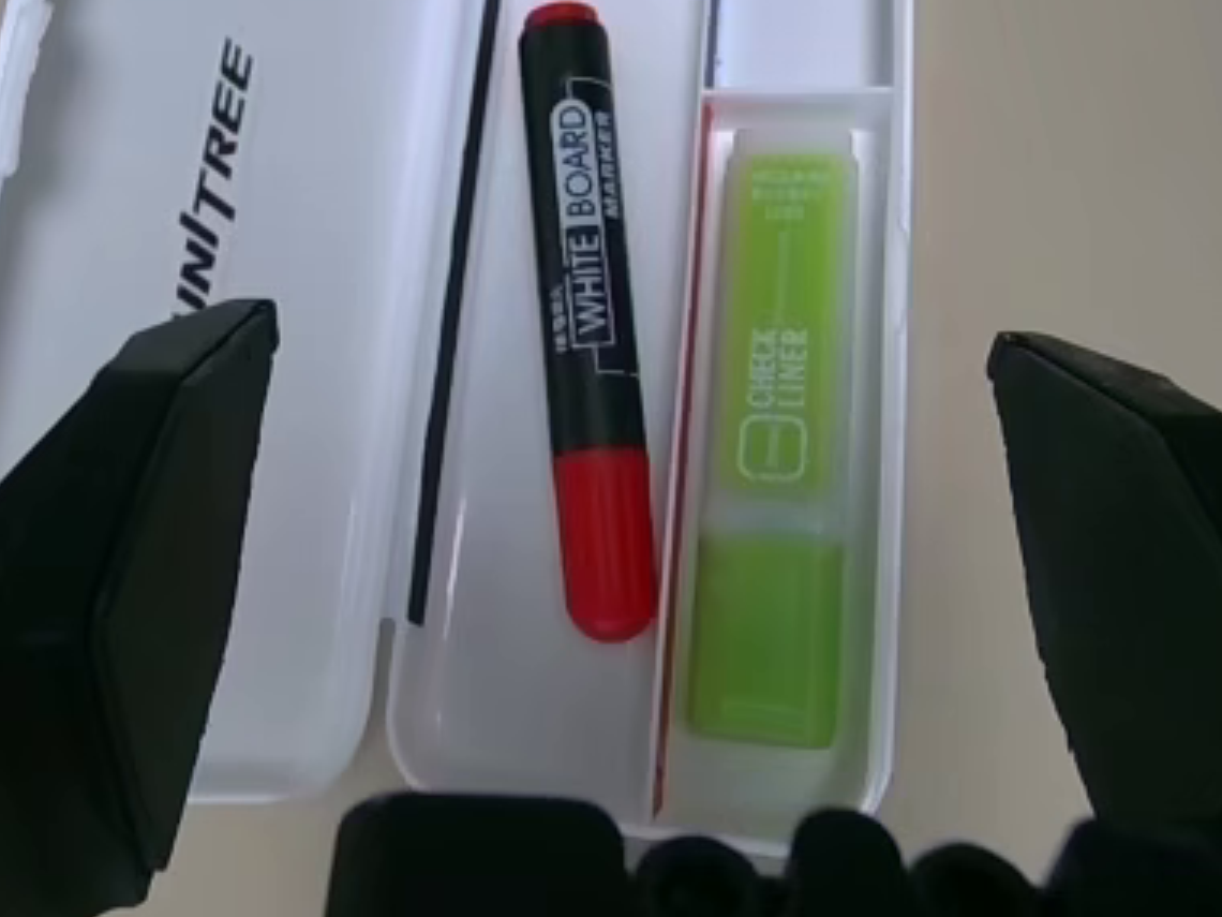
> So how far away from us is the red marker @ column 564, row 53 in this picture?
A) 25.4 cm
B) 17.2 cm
A
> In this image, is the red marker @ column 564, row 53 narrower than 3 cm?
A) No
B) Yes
B
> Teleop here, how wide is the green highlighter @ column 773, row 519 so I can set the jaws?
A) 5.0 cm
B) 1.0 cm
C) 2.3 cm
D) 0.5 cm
C
